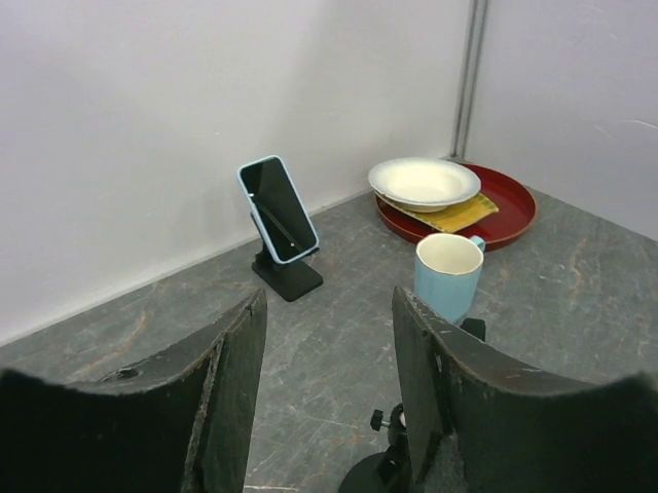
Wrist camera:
How far apart sideways are the gripper tips and the light blue cup at <448, 259>, and in what direction?
Answer: 15.1 centimeters right.
How far is it, along the gripper's heading, from the fingertips to the light blue cup at <448, 259>?
Answer: 24.3 centimeters.
